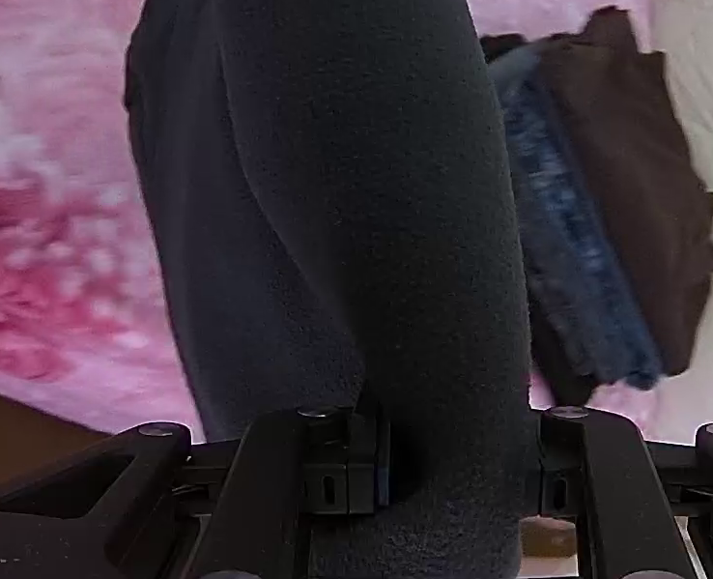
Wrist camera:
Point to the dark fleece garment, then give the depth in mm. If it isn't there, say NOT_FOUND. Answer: x=337, y=78, 94 mm
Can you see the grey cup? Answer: Nope.
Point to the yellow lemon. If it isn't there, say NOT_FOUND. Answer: NOT_FOUND
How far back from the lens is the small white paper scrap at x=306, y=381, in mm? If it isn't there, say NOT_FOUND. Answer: NOT_FOUND
